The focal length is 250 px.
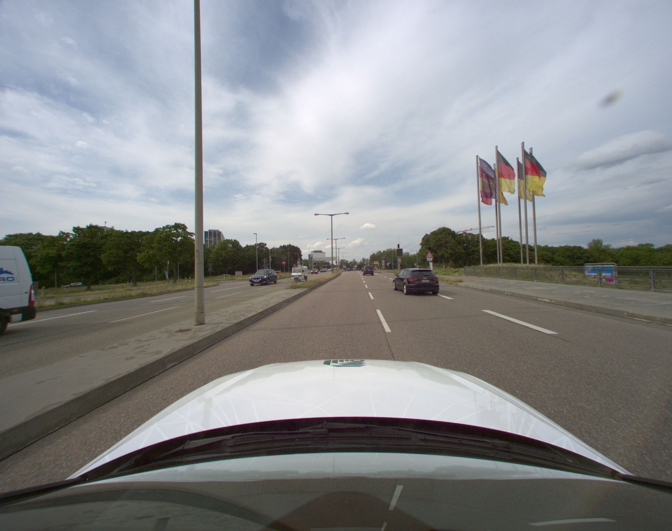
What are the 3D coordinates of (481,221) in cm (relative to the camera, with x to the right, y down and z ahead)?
(2353, -706, 4210)

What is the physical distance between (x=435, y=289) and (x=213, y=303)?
10.5 metres

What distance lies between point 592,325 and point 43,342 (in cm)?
1333

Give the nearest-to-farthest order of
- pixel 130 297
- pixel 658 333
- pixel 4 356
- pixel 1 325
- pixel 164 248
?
pixel 4 356 < pixel 658 333 < pixel 1 325 < pixel 130 297 < pixel 164 248

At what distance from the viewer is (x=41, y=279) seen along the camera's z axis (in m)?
7.59

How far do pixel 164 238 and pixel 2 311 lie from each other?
39.5 m

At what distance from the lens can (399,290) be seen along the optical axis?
1544 cm

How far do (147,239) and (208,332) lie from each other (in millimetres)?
46030

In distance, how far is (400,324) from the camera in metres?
6.58

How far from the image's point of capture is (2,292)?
22.1 feet

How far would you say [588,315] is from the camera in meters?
7.56

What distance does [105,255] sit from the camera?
4359 cm

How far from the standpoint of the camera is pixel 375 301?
10.8m

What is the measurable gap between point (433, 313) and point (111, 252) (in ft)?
184

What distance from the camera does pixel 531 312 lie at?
804cm

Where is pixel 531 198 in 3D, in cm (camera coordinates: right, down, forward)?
(3273, -1104, 4309)

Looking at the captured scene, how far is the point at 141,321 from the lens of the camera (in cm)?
801

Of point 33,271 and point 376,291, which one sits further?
point 376,291

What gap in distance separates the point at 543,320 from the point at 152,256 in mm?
50705

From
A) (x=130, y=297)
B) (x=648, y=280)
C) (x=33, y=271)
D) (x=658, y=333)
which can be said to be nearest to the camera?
(x=658, y=333)

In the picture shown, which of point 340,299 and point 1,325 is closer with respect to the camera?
point 1,325

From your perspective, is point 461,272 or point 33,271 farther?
point 461,272

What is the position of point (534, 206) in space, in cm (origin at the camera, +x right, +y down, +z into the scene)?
(3093, -909, 4003)
